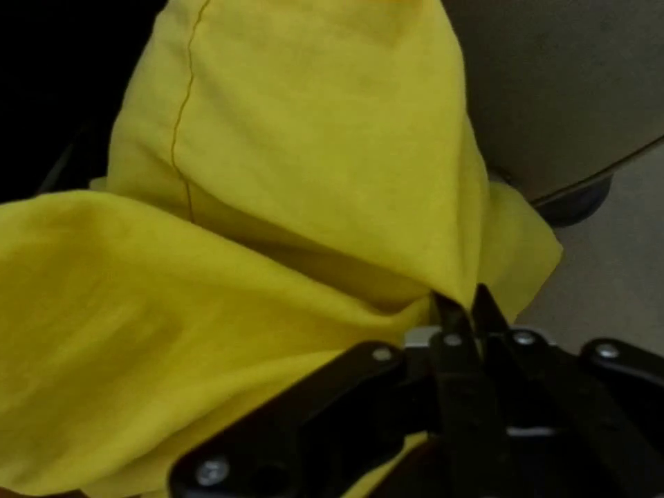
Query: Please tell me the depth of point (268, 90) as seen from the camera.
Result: approx. 0.18 m
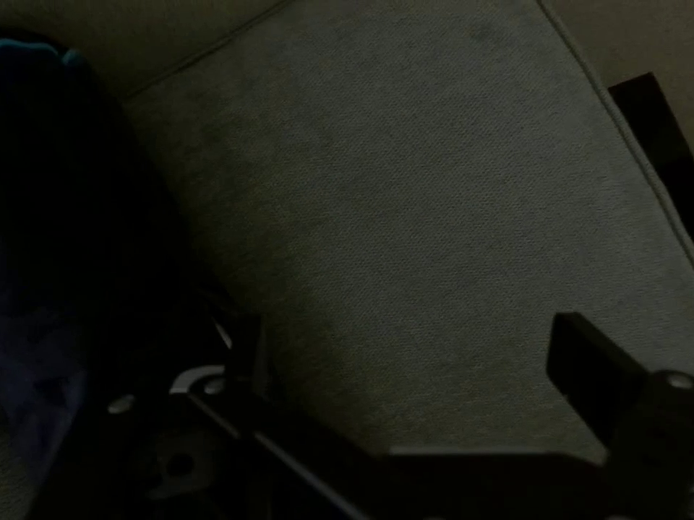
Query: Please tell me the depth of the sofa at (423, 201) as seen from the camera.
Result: approx. 0.45 m
